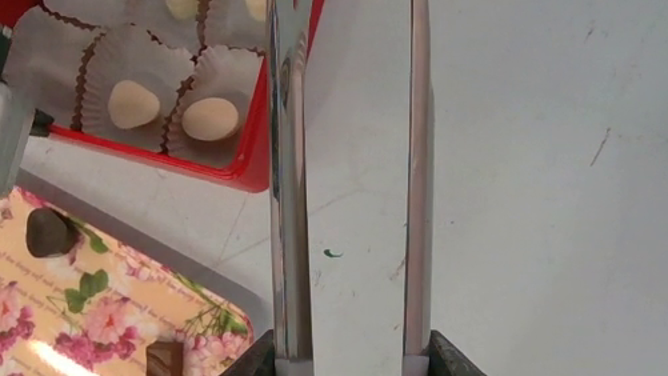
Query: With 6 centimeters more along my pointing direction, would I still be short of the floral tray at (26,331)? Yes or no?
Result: Yes
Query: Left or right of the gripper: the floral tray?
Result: left
